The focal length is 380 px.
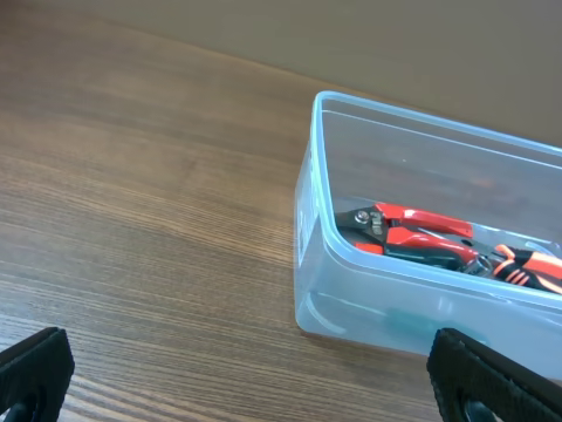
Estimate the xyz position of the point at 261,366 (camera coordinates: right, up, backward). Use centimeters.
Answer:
(-1.3, -9.9, -24.1)

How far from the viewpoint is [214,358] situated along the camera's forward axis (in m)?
0.236

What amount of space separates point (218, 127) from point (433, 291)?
0.301 meters

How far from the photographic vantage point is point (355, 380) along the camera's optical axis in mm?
251

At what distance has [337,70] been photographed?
59.1 cm

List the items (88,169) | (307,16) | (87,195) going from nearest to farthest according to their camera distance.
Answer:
(87,195) < (88,169) < (307,16)

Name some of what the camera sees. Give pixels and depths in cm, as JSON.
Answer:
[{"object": "pliers", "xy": [411, 226], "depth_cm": 37.3}]

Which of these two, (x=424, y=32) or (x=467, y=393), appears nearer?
(x=467, y=393)

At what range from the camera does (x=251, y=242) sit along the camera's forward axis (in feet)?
1.035

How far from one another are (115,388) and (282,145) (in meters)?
0.301

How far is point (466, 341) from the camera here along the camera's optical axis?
8.5 cm

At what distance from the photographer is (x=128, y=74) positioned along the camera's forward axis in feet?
1.526

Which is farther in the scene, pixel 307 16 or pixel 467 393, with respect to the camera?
pixel 307 16

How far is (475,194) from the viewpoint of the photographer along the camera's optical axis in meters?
0.390

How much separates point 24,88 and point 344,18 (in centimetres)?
42.1

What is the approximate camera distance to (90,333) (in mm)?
225

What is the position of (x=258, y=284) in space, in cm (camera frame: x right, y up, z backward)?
(-1.8, -5.5, -28.6)

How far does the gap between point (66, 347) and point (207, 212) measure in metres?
0.238
